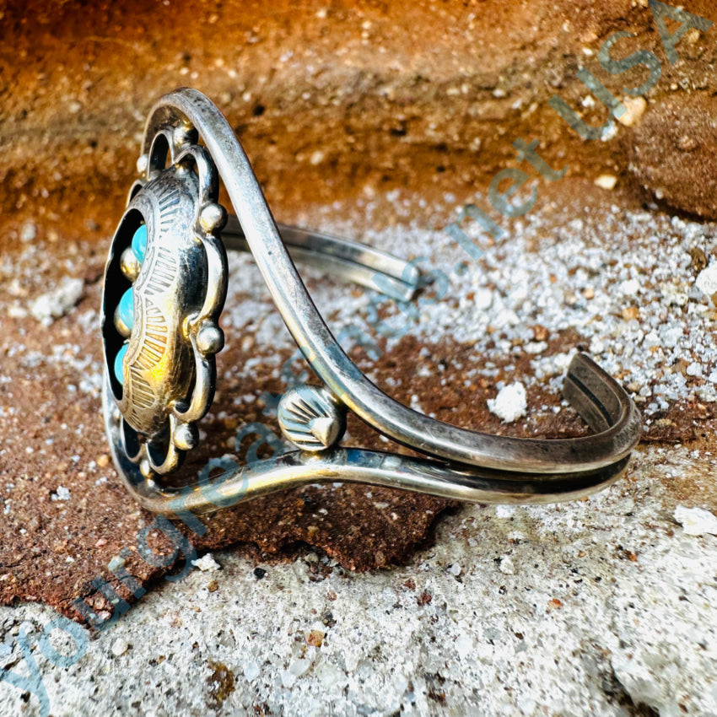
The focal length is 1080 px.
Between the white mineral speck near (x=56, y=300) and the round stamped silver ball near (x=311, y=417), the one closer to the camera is the round stamped silver ball.
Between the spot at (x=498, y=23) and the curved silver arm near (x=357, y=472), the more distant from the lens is the spot at (x=498, y=23).
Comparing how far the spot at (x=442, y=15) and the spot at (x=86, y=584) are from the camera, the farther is the spot at (x=442, y=15).
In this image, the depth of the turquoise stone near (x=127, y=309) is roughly 11.4 cm.
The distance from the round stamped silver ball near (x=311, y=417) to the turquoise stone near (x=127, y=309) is 2.5 cm.
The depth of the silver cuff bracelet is 10.2 cm.
